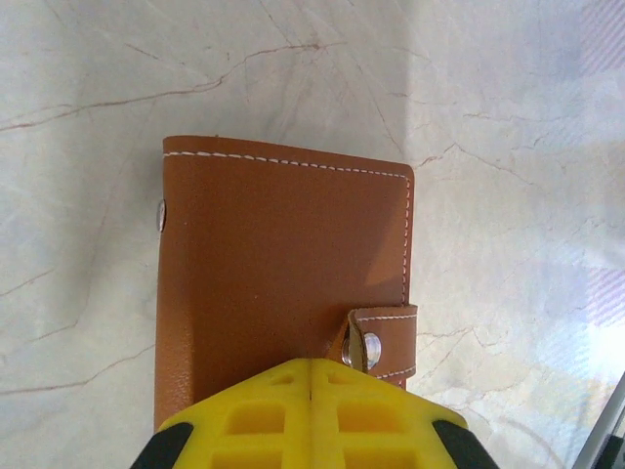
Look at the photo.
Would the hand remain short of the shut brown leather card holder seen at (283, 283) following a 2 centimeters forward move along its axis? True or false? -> false
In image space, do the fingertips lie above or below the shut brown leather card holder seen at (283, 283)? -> below
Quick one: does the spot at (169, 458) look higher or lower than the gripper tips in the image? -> lower
